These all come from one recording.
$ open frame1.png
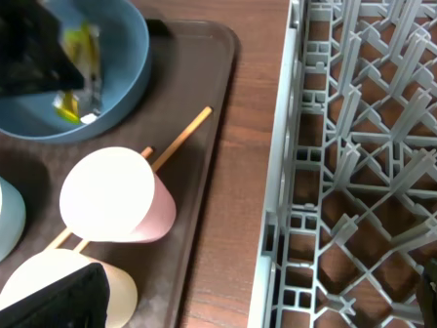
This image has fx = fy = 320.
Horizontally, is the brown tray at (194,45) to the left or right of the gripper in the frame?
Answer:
left
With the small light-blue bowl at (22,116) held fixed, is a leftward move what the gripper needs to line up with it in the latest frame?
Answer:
yes
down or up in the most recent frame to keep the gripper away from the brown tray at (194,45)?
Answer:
down
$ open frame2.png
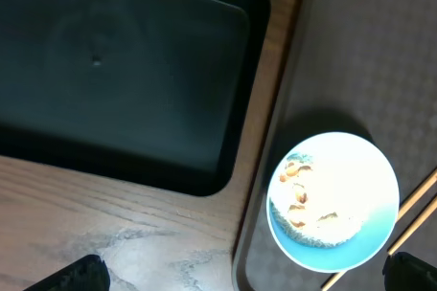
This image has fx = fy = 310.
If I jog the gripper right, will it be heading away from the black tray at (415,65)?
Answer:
no
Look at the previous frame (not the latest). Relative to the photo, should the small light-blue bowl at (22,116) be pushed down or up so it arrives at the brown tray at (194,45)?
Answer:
up
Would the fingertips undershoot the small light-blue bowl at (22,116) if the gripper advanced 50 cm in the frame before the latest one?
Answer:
no
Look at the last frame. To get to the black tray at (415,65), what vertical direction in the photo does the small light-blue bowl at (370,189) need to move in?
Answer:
up
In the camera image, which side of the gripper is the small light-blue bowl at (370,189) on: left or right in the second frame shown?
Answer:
right
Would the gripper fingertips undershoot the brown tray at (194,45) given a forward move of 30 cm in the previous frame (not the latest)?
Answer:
yes
